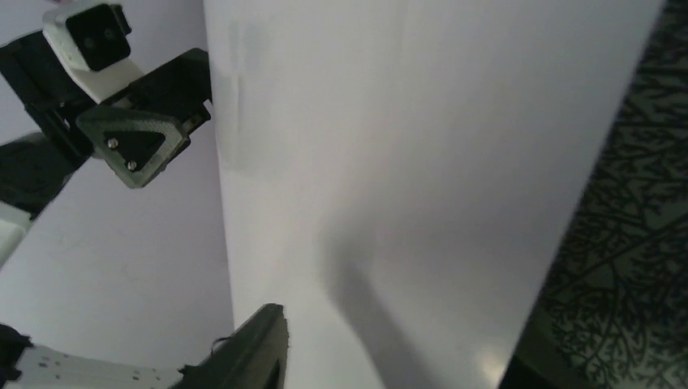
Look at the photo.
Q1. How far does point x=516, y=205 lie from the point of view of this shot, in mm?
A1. 68 mm.

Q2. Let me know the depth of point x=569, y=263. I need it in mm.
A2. 68 mm.

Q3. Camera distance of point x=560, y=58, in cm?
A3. 6 cm.

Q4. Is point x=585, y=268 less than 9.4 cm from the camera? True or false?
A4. True.

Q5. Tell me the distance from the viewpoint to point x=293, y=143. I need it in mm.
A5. 156 mm.

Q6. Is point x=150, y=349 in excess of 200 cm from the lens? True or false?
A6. False.

